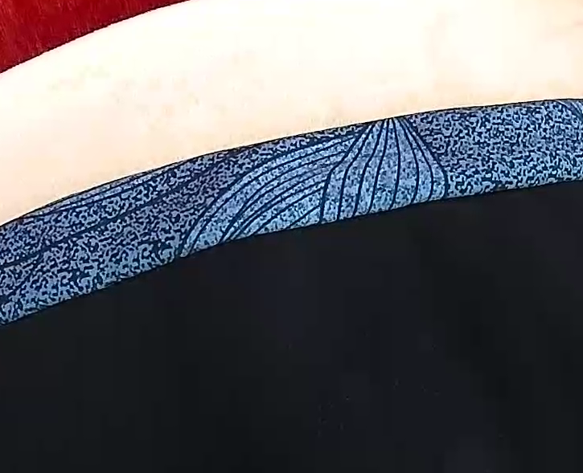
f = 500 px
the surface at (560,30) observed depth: 226 mm
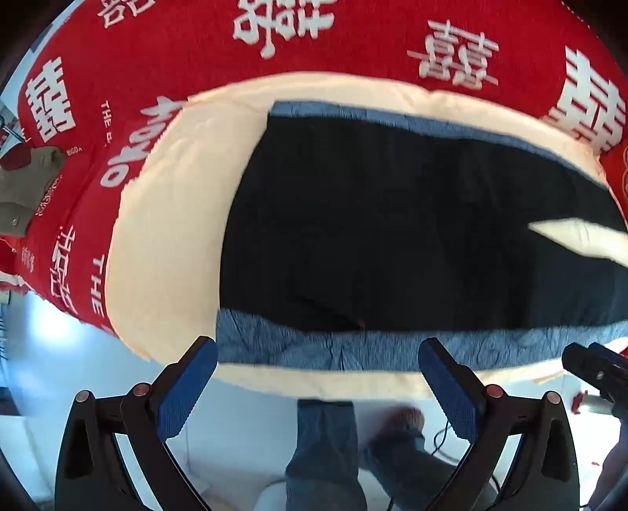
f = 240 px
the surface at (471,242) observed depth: 215 mm
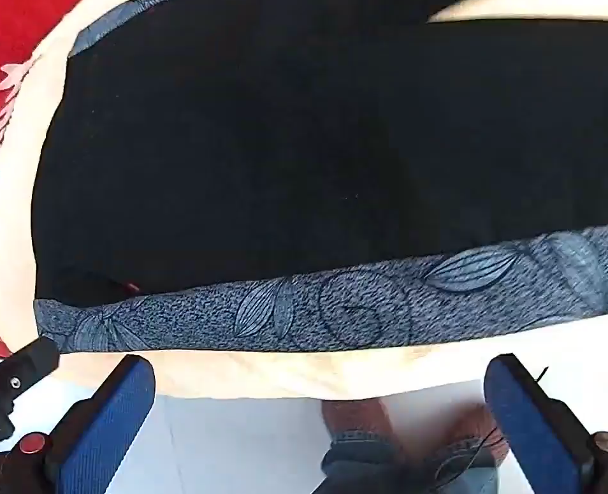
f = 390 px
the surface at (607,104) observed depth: 164 mm
